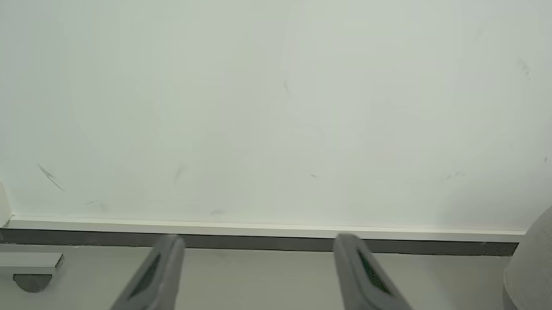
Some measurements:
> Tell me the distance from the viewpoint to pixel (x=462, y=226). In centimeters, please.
87.9
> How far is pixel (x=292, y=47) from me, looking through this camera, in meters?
0.685
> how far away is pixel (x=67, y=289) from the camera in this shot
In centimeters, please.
68.9
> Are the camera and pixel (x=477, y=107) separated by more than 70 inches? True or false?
False.
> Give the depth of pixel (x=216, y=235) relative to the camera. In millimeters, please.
828
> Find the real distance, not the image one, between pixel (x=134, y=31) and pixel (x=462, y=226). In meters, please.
0.802
